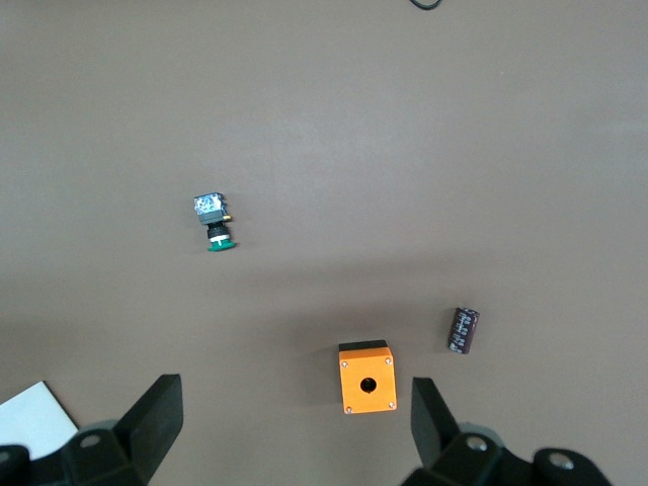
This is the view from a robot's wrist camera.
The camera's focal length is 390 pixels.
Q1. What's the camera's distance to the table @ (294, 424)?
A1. I'd say 23.6 inches.

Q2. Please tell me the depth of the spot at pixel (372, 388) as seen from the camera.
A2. It's 21.2 inches away.

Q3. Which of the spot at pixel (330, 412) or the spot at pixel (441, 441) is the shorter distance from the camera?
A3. The spot at pixel (441, 441).

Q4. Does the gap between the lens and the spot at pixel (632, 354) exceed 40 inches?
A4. No

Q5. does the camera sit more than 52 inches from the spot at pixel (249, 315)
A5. No

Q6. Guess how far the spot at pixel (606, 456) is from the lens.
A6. It's roughly 23.7 inches from the lens.

